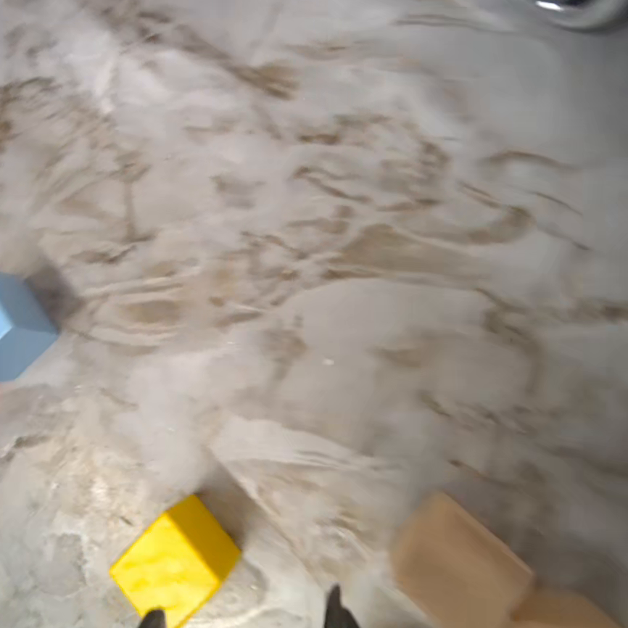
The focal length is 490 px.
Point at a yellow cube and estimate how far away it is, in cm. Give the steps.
Pixel: (168, 573)
Endpoints: (144, 532), (210, 597)
Size in pixels = √((210 - 144)² + (597 - 532)²) = 93 px
Actual size ≈ 2.9 cm
Depth = focal length · actual size / size in pixels = 490 · 2.9 / 93 = 15.3 cm
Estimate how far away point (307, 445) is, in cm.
18.3
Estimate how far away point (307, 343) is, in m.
0.185
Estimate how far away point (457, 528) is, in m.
0.143
